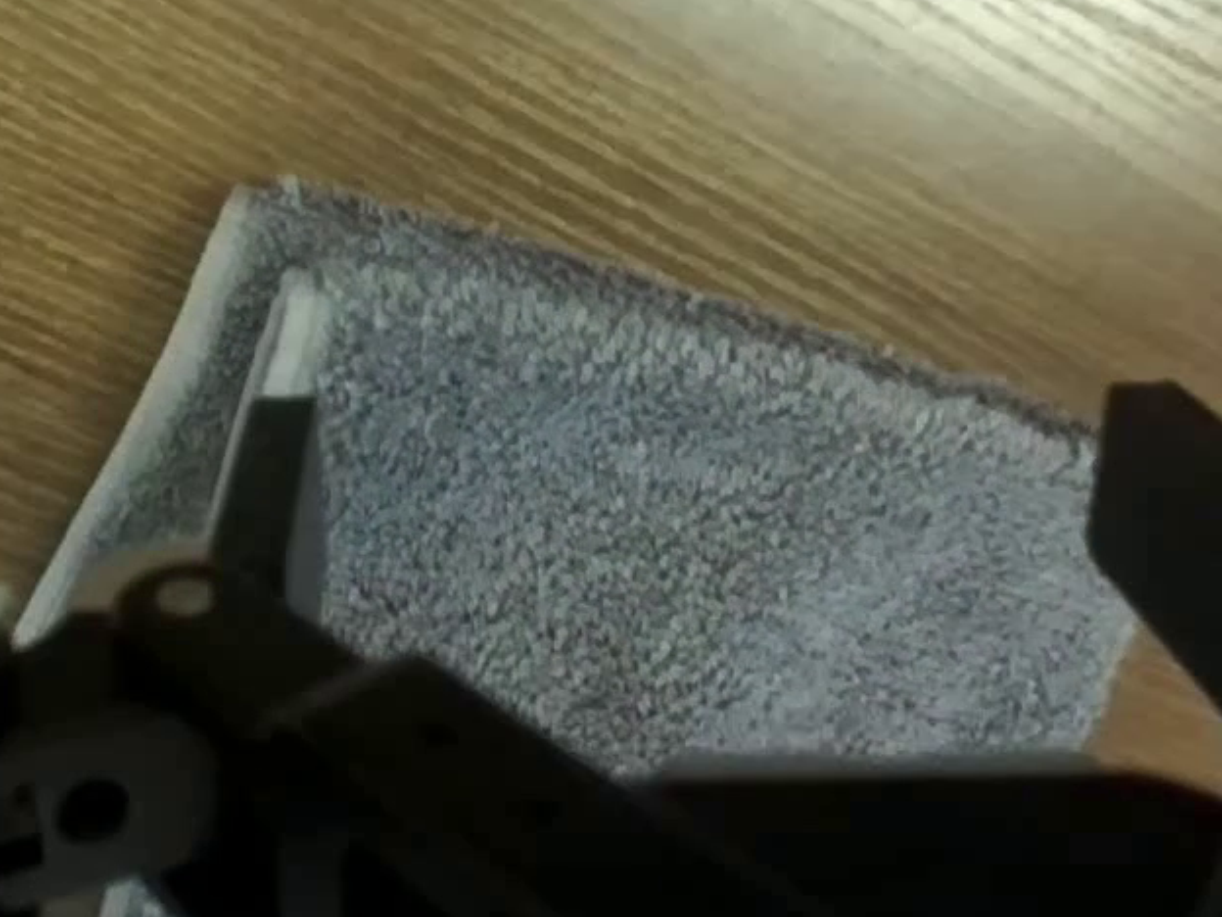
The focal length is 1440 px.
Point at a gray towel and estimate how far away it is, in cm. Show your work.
Location: (713, 526)
Endpoints: (138, 406), (1129, 631)
Size in the image = sqrt((1129 - 138)^2 + (631 - 406)^2) = 1016 px
Actual size ≈ 20.7 cm
Depth = focal length * actual size / size in the image = 1440 * 20.7 / 1016 = 29.3 cm
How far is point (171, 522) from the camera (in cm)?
26.9
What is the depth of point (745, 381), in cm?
27.2
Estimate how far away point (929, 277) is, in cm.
28.9
